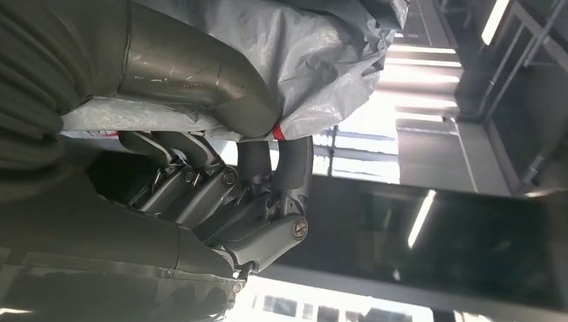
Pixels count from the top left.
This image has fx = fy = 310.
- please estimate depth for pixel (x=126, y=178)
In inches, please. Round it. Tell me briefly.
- The depth of pixel (x=126, y=178) is 17 in.
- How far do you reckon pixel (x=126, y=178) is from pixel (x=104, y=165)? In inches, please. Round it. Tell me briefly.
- A straight line from pixel (x=126, y=178) to pixel (x=104, y=165) would be 2 in long.
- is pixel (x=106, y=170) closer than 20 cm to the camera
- No.
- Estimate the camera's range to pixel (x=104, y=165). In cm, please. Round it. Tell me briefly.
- Pixel (x=104, y=165) lies at roughly 45 cm from the camera.
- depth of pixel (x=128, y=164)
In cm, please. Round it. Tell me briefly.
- The depth of pixel (x=128, y=164) is 45 cm.
